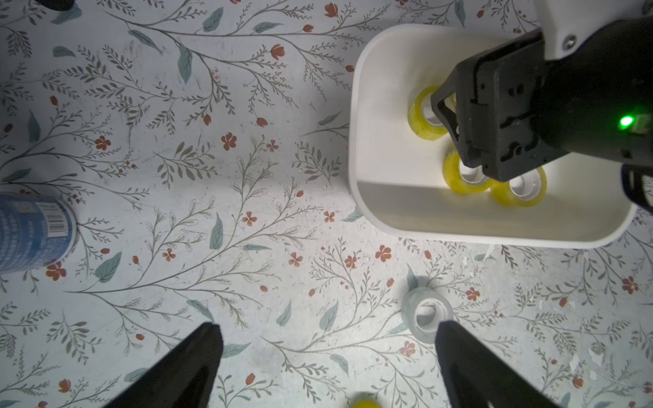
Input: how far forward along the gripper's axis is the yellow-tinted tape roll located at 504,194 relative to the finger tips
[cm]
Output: Approx. 15.4 cm
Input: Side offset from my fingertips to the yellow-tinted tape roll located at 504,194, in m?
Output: 0.186 m to the right
